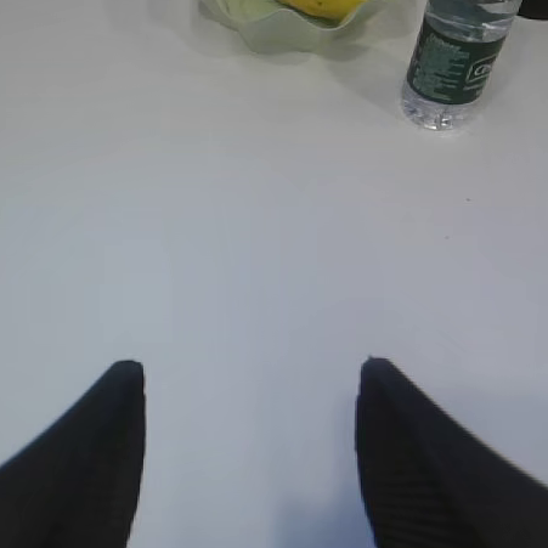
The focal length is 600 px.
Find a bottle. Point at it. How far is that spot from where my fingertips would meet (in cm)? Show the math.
Where the fingertips would meet: at (252, 403), depth ≈ 12.0 cm
Bottle: at (473, 6), depth ≈ 39.4 cm
Ahead = object depth − fingertip depth = 39.4 − 12.0 = 27.4 cm
Right of the fingertips ≈ 14.9 cm
Down from the fingertips ≈ -18.8 cm
Straight-line distance = √(ahead² + right² + down²) = √(27.4² + 14.9² + (-18.8)²) = 36.4 cm
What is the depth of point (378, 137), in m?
0.472
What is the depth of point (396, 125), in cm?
48.1
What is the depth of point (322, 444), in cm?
32.9
